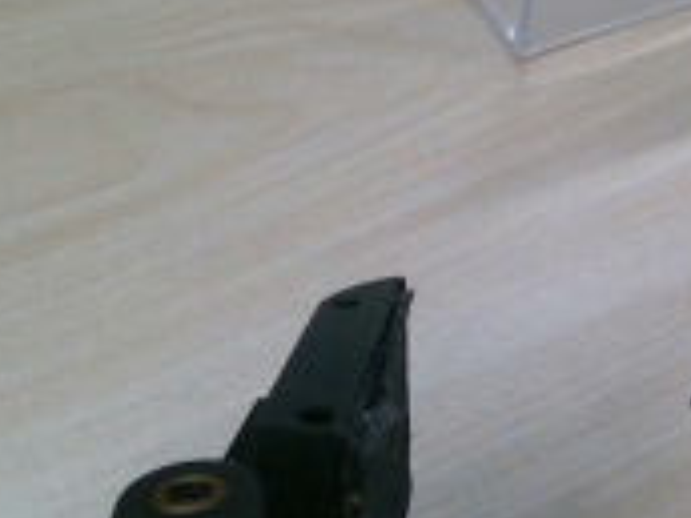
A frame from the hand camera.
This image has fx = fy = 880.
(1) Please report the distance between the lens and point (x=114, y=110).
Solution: 7.5 inches
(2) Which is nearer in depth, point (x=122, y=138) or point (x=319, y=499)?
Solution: point (x=319, y=499)
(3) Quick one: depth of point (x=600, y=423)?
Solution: 5.6 inches
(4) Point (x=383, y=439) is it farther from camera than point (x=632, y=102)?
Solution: no
